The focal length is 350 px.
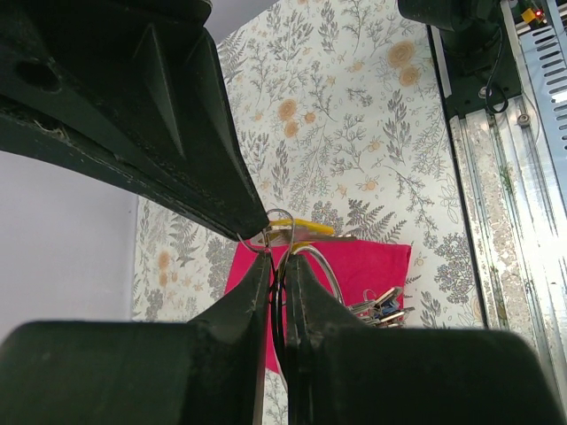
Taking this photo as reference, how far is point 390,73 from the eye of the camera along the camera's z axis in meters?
0.50

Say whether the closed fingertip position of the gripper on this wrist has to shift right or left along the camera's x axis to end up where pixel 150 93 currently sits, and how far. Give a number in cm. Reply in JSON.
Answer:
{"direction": "left", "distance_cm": 4.2}

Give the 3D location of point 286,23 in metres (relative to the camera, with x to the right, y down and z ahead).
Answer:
(0.002, -0.365, 0.643)

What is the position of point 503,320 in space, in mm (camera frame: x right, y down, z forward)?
(233, 111, 364)

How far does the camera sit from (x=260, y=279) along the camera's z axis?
0.352 feet

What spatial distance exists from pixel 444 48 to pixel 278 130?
0.28 m

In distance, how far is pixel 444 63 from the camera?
452 millimetres

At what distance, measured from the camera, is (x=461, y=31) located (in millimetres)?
387

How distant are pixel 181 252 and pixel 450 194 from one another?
0.52 meters

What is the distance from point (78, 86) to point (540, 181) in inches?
16.90

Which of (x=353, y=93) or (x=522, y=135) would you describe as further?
(x=353, y=93)

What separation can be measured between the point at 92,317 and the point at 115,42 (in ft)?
2.55

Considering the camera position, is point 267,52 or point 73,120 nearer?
point 73,120

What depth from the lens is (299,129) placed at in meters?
0.58

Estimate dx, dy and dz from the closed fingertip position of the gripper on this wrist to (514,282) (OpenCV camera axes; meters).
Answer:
(0.249, 0.052, 0.216)

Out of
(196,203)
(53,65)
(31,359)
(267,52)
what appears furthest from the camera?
(267,52)

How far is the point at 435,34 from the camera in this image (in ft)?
1.53

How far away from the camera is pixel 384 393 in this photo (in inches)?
1.16

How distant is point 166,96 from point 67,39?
0.104ft

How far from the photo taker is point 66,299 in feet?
2.31

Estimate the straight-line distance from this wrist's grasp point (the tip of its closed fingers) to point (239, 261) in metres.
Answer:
0.44

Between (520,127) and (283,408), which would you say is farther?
(283,408)

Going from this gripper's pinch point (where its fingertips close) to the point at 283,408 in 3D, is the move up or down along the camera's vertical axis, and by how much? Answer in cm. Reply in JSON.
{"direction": "down", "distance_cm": 26.3}

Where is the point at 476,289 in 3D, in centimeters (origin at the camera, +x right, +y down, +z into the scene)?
(21.4, 8.2, 38.4)

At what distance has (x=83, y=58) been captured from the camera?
0.10m

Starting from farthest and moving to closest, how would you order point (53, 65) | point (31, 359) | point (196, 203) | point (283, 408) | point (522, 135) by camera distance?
point (283, 408) → point (522, 135) → point (196, 203) → point (53, 65) → point (31, 359)

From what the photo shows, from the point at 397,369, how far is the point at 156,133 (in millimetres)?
103
